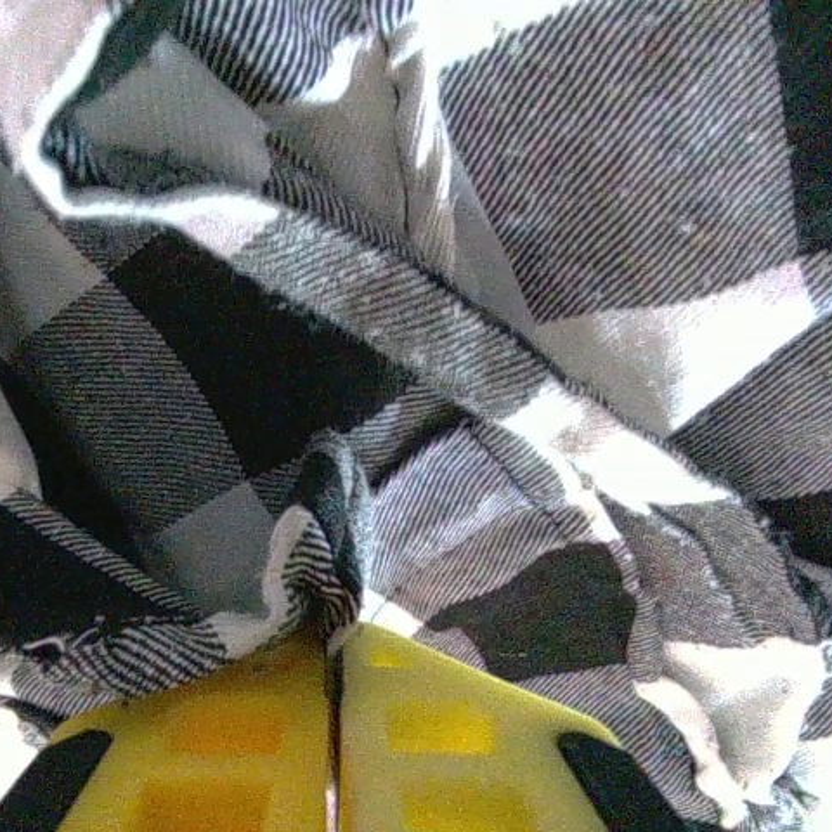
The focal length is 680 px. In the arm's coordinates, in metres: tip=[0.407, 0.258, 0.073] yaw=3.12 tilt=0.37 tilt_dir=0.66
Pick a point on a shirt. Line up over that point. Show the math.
Shirt: at (470, 259)
Where the gripper would land: (385, 509)
Error right in the picture ≈ 0.007 m
Error up in the picture ≈ 0.040 m
Picture right, in the arm's axes = (cos(yaw), sin(yaw)) = (cos(3.12), sin(3.12)) = (-1.000, 0.022)
Picture up, in the arm's axes = (-sin(yaw), cos(yaw)) = (-0.022, -1.000)
Move = error right * picture right + error up * picture up = 0.007 * (-1.000, 0.022) + 0.040 * (-0.022, -1.000) = (-0.008, -0.040) m
Target = tip + move = (0.407, 0.258) + (-0.008, -0.040) = (0.399, 0.218) m
Length of the move = sqrt((-0.008)^2 + (-0.040)^2) = 0.041 m
Lined up to begin with (within 0.02 m)? 0.041 >= 0.02, so no
